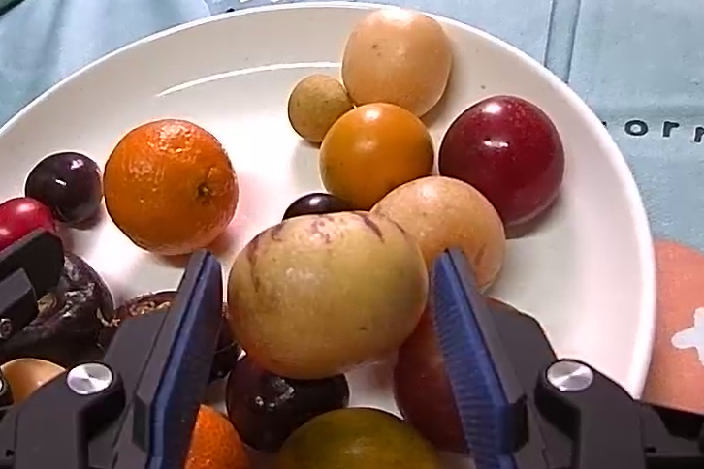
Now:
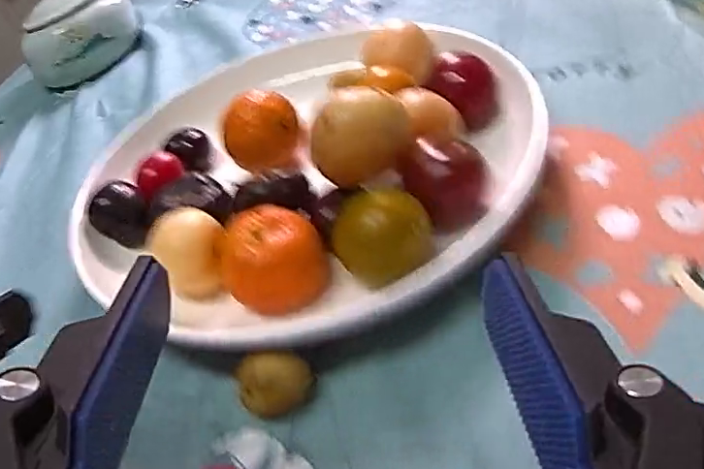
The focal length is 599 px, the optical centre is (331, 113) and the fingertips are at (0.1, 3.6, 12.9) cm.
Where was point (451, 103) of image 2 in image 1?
[488, 198]
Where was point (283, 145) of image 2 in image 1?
[202, 223]
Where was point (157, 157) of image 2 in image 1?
[14, 203]
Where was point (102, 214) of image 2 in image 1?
out of view
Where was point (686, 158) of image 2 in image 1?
out of view
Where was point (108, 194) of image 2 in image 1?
out of view
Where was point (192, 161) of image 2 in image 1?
[69, 208]
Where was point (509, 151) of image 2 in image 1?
[580, 297]
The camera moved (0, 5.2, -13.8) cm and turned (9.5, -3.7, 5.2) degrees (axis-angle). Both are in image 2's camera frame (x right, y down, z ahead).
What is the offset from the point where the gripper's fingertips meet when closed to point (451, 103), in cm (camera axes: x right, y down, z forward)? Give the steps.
Same point in image 1: (488, 198)
Lens distortion: small
Corrected for the turn = (488, 198) rotated by (-9.5, 3.7, -5.2) degrees = (549, 288)
Shift in y = 288 - 103 = 185 px
Pixels from centre = 288 - 113 = 175 px
Depth = (focal length * move down - pixels from centre * move ahead) / shift = (599 * 5.2 - 175 * (-13.8)) / 185 = (3114.8 - (-2415)) / 185 = 5529.8 / 185 = 29.9 cm
Right of the camera = (x - centre x) * depth / focal length = (451 - 331) * 29.9 / 599 = 6.0 cm
Down from the camera = (y - centre y) * depth / focal length = (103 - 113) * 29.9 / 599 = -0.5 cm
From the fingertips = (right, down, depth) - fingertips = (6.0, -0.5, 29.9) - (0.1, 3.6, 12.9) = (5.9, -4.1, 17.0) cm
If I closed now, would that point be between the fingertips? no
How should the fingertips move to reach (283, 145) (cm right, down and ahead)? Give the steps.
Same point in image 1: (202, 223)
Lens distortion: small
Corrected for the turn = (202, 223) rotated by (-9.5, 3.7, -5.2) degrees = (252, 338)
Shift in y = 338 - 145 = 193 px
Pixels from centre = 338 - 113 = 225 px
Depth = (focal length * move down - pixels from centre * move ahead) / shift = (599 * 5.2 - 225 * (-13.8)) / 193 = (3114.8 - (-3105)) / 193 = 6219.8 / 193 = 32.2 cm
Right of the camera = (x - centre x) * depth / focal length = (283 - 331) * 32.2 / 599 = -2.6 cm
Down from the camera = (y - centre y) * depth / focal length = (145 - 113) * 32.2 / 599 = 1.7 cm
From the fingertips = (right, down, depth) - fingertips = (-2.6, 1.7, 32.2) - (0.1, 3.6, 12.9) = (-2.7, -1.9, 19.3) cm
If I closed now, would that point be between the fingertips? no
